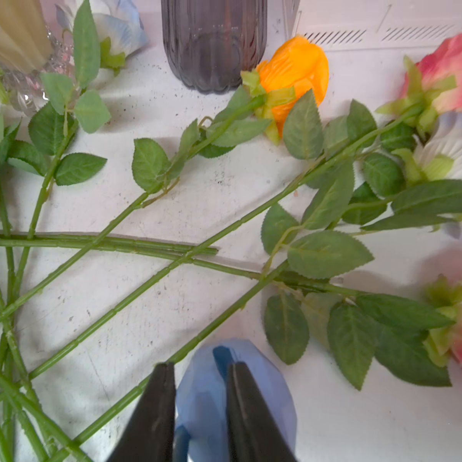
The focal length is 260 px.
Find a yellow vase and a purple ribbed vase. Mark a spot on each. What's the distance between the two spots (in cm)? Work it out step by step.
Yellow vase: pixel (0, 27), depth ≈ 21.0 cm
Purple ribbed vase: pixel (213, 44), depth ≈ 22.7 cm
Gap in the image plane ≈ 17.4 cm
Depth gap = 22.7 - 21.0 = 1.7 cm
Straight-line distance = √(gap in the image plane² + depth gap²) = √(17.4² + 1.7²) = 17.5 cm
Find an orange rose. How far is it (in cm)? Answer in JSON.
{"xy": [297, 76], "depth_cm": 21.8}
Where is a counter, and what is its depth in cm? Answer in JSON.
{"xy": [369, 432], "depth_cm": 18.1}
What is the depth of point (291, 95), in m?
0.219
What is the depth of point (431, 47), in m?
0.271
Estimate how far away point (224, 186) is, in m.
0.241
